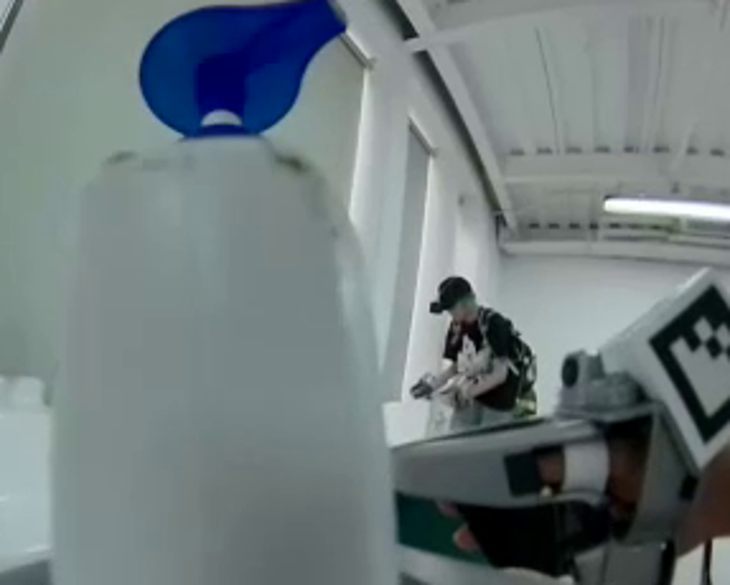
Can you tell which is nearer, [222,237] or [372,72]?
[222,237]

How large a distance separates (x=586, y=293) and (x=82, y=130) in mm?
4537

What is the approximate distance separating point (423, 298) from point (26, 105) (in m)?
2.491

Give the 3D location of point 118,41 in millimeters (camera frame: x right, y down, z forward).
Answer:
(-586, -700, 796)

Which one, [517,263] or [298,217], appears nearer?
[298,217]

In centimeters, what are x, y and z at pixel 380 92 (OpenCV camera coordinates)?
(12.0, -103.2, 198.0)

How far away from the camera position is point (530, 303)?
14.163 ft

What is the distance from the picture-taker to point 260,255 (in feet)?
0.199

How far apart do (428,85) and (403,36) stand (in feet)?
1.285

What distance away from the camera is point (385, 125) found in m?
1.942

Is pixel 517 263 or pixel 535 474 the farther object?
pixel 517 263

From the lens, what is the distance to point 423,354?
2842mm

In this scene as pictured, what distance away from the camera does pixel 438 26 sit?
196.8 centimetres

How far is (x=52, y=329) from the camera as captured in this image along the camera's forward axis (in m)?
0.668

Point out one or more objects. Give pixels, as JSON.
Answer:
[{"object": "white pump bottle", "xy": [225, 461]}]

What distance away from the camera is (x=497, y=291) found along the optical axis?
4.447m

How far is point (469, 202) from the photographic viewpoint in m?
3.619

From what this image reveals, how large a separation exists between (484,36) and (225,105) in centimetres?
269.9
